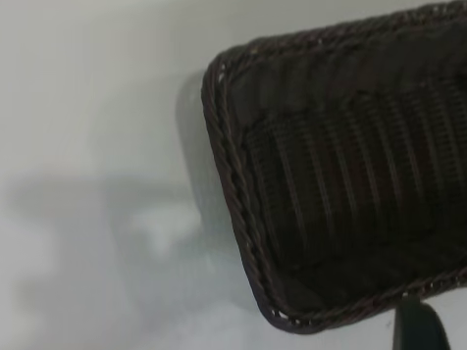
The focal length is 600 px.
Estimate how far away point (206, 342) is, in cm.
47.6
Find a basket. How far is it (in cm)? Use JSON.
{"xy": [415, 152], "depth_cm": 51.1}
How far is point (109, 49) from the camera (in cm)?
46.5
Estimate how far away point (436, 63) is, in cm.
48.9
